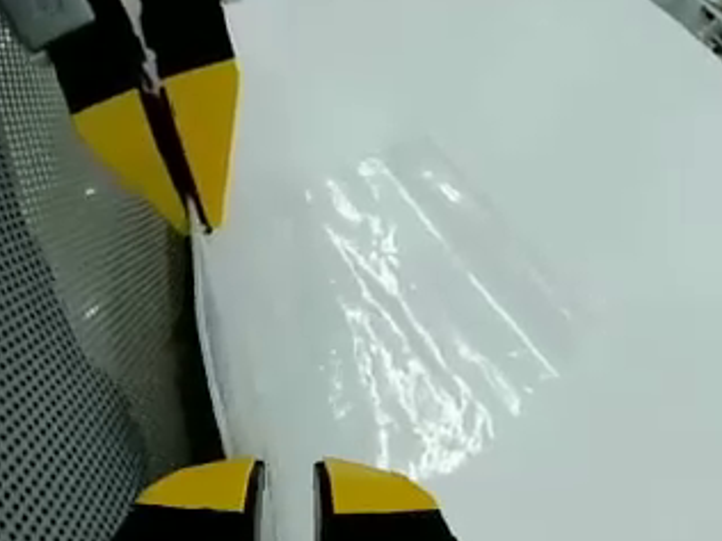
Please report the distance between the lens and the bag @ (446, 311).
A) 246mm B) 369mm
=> A)
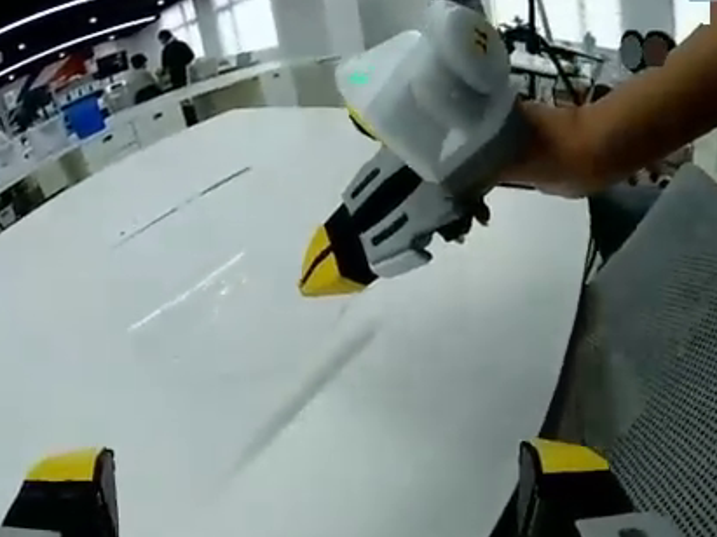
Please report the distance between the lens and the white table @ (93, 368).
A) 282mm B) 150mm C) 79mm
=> A)
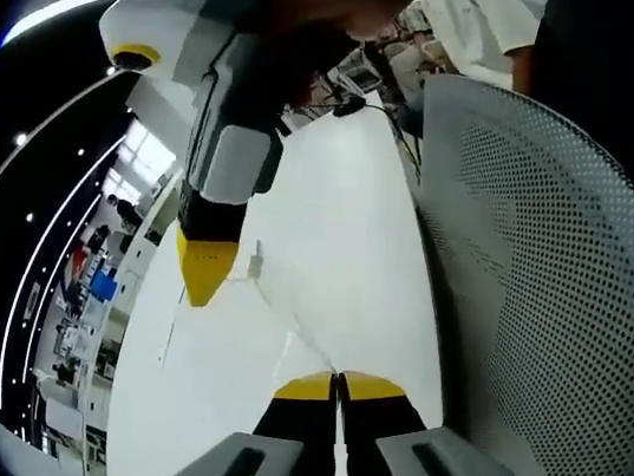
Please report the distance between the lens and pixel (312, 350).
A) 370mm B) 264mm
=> B)
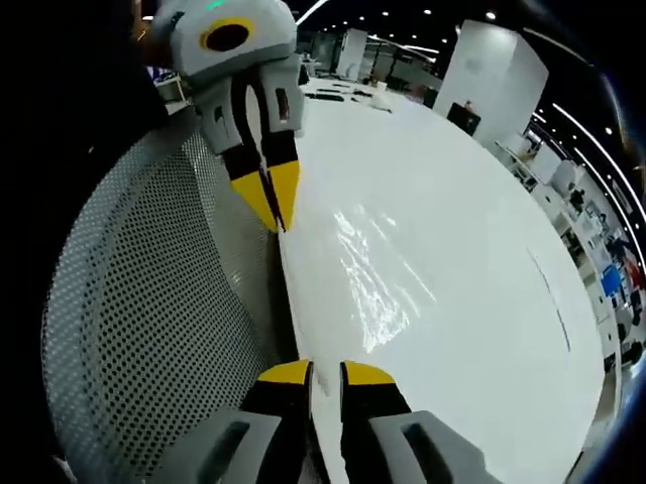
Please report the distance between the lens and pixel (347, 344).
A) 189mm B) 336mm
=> A)
